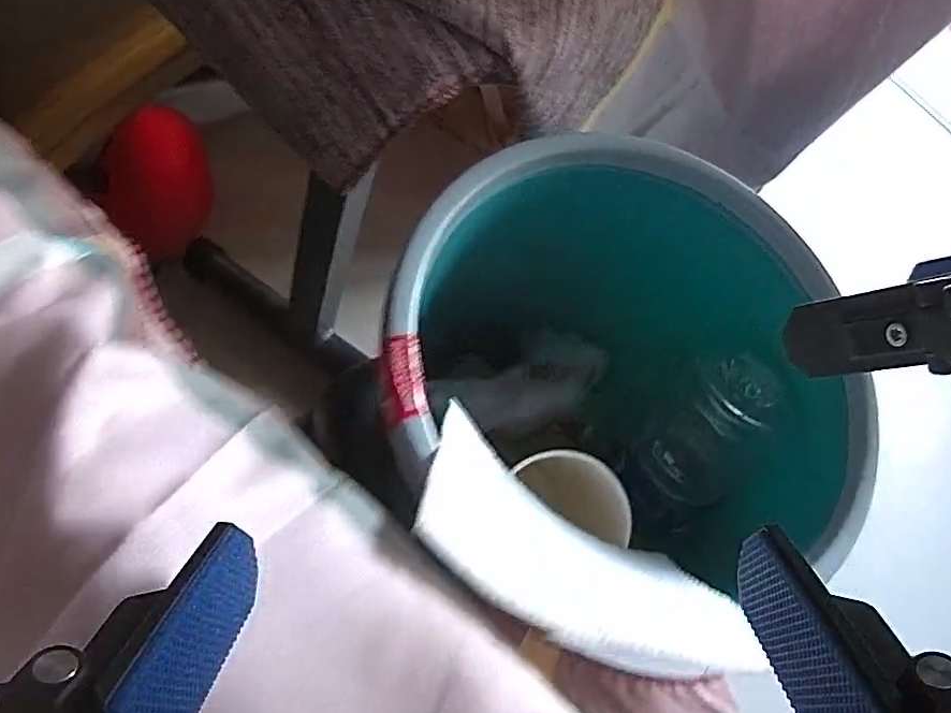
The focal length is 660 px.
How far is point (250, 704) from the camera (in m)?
0.110
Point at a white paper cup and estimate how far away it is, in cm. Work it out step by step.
Pixel: (568, 482)
Opposite edges: (534, 455), (631, 524)
Apparent size = sqrt((631 - 534)^2 + (524 - 455)^2) = 119 px
Real size: about 5.5 cm
Distance from the camera = focal length * real size / apparent size = 660 * 5.5 / 119 = 30.5 cm
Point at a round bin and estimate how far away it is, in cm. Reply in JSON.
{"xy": [628, 244], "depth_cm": 36.0}
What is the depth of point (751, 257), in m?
0.331
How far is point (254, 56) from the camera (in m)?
0.305
